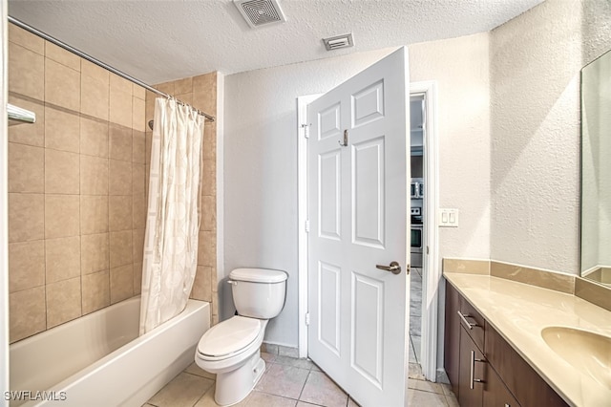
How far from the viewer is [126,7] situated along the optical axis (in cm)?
130

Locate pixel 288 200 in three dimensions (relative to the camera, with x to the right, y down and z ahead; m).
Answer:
(-0.13, -0.03, 1.87)

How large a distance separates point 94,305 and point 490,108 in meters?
3.08

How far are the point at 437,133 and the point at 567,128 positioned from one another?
59 centimetres

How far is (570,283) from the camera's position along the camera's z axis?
120cm

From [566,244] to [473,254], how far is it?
16.8 inches

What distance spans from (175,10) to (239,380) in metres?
2.21

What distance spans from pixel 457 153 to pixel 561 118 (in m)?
0.48

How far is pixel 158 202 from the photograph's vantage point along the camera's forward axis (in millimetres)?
1568

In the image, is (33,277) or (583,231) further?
(33,277)

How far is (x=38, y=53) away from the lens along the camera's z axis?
4.79 feet

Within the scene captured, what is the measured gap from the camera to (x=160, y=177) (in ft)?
5.16

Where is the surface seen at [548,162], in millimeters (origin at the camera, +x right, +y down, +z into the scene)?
(1303, -218, 1269)

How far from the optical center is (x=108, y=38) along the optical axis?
1543 mm

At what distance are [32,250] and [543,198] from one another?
9.78ft

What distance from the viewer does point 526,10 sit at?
1.34 metres

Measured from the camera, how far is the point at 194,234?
1.80 metres

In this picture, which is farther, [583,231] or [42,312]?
[42,312]

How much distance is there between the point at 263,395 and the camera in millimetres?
1504

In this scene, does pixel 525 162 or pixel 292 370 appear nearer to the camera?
pixel 525 162

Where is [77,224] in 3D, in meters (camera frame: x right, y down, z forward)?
(-1.61, 0.14, 1.67)
